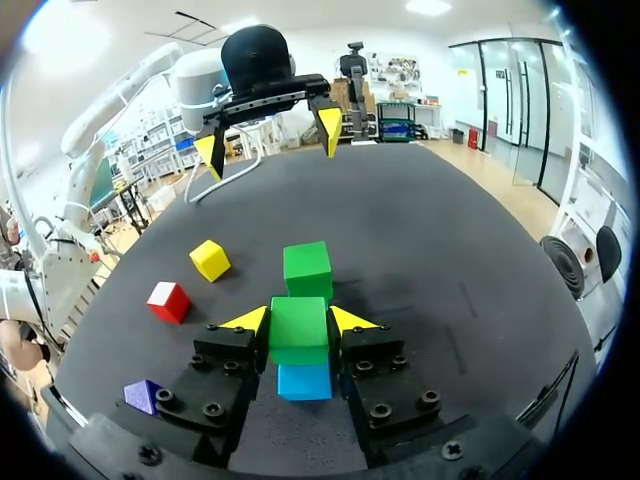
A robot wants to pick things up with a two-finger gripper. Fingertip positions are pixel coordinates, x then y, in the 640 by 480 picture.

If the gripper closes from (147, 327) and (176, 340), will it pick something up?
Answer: No

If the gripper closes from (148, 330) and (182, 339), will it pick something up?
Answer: No

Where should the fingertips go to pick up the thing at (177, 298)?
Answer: [[161, 336], [188, 282]]

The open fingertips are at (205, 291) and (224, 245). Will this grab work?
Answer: Yes

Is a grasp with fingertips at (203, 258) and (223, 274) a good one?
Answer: Yes

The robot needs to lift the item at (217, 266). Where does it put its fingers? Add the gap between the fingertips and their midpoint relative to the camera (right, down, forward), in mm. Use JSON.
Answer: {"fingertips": [[190, 261], [233, 276]], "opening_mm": 76, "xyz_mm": [-109, 40, 219]}

